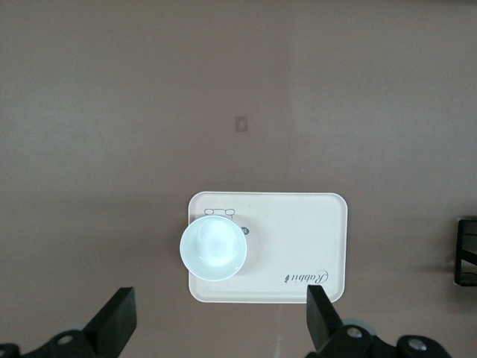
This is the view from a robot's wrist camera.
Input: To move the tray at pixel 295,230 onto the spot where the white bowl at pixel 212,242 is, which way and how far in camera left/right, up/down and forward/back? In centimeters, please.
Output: left 16.0 / down 1.9 / back 1.3
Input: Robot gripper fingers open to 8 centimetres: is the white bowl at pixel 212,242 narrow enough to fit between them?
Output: No.
